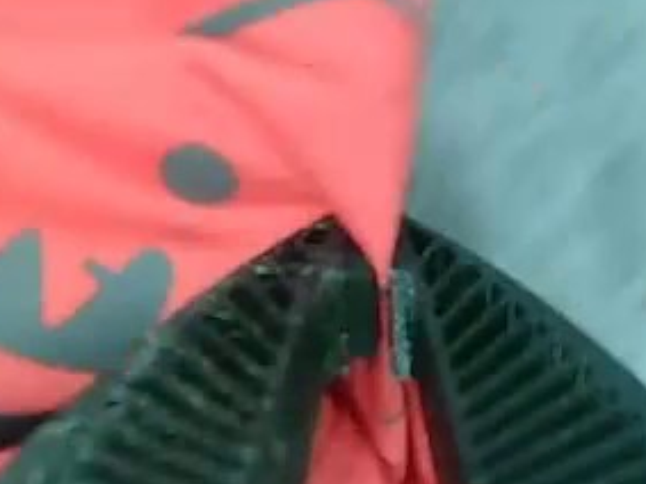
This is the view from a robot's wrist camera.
[INFO] viewer distance to the red shirt at <26, 49> (centimetres): 15
[INFO] camera depth of pixel <487, 455> (centimetres): 10
[INFO] lens-to-pixel <3, 211> distance (centimetres): 16
[INFO] distance between the red shirt at <26, 49> and pixel <10, 172> (centimetres): 2
